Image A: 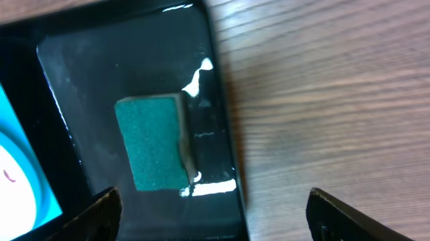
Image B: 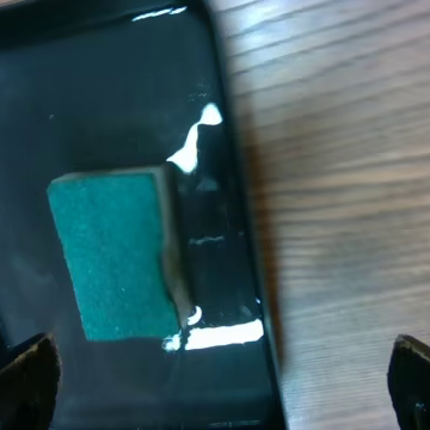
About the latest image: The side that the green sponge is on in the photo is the left.
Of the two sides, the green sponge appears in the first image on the left.
